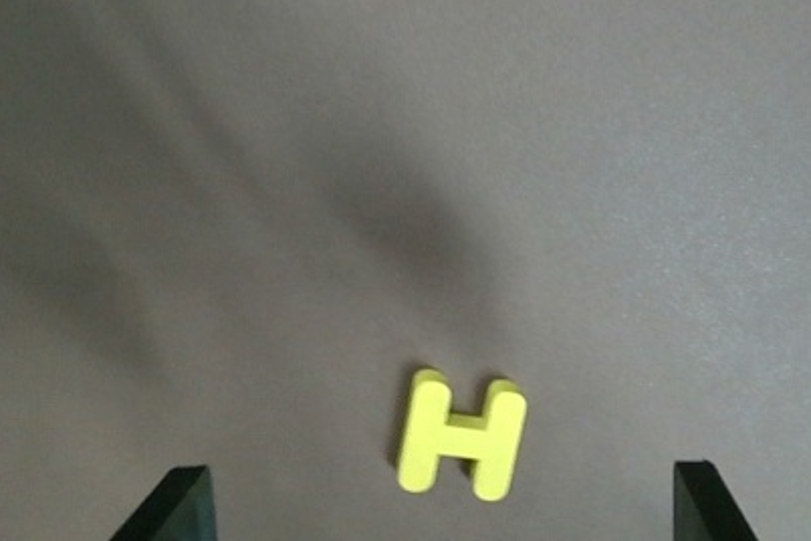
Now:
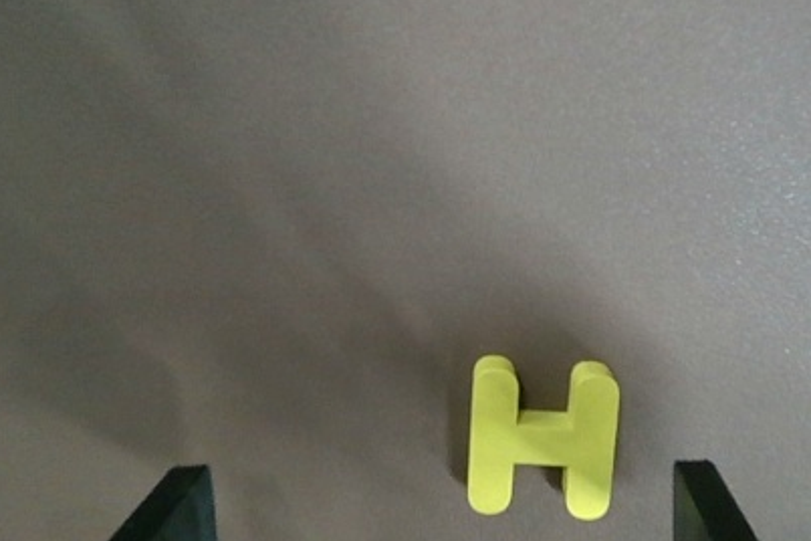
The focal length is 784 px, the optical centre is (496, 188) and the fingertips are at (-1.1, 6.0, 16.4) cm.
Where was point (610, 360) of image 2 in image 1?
[520, 377]
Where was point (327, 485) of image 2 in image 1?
[282, 462]
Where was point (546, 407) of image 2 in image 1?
[465, 411]
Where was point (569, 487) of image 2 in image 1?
[479, 475]
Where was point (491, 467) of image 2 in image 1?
[420, 456]
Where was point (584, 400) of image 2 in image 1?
[498, 410]
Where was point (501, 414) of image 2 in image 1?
[433, 416]
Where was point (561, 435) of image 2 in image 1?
[478, 435]
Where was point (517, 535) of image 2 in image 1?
[431, 510]
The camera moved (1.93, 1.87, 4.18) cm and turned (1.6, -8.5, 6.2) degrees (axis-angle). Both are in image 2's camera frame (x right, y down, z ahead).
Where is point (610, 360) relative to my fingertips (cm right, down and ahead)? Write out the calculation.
Match in image 1: (520, 377)
Lens distortion: small
Without the rotation = (520, 377) rotated by (-1.6, 8.5, -6.2) degrees = (660, 394)
Shift in x = 660 - 610 = 50 px
Pixels from centre = 660 - 496 = 164 px
Depth = (focal length · move right - pixels from centre · move ahead) / shift = (784 · 1.93 - 164 · 4.18) / 50 = (1513.12 - 685.52) / 50 = 827.6 / 50 = 16.6 cm
Right of the camera = (x - centre x) · depth / focal length = (610 - 496) · 16.6 / 784 = 2.4 cm
Down from the camera = (y - centre y) · depth / focal length = (360 - 188) · 16.6 / 784 = 3.6 cm
Offset = (right, down, depth) - fingertips = (2.4, 3.6, 16.6) - (-1.1, 6.0, 16.4) = (3.5, -2.4, 0.2) cm
Between the fingers? no
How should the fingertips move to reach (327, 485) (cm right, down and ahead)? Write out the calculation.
Match in image 1: (282, 462)
Lens distortion: small
Without the rotation = (282, 462) rotated by (-1.6, 8.5, -6.2) degrees = (432, 494)
Shift in x = 432 - 327 = 105 px
Pixels from centre = 432 - 496 = -64 px
Depth = (focal length · move right - pixels from centre · move ahead) / shift = (784 · 1.93 - (-64) · 4.18) / 105 = (1513.12 - (-267.52)) / 105 = 1780.64 / 105 = 17.0 cm
Right of the camera = (x - centre x) · depth / focal length = (327 - 496) · 17.0 / 784 = -3.7 cm
Down from the camera = (y - centre y) · depth / focal length = (485 - 188) · 17.0 / 784 = 6.4 cm
Offset = (right, down, depth) - fingertips = (-3.7, 6.4, 17.0) - (-1.1, 6.0, 16.4) = (-2.6, 0.4, 0.6) cm
Between the fingers? maybe
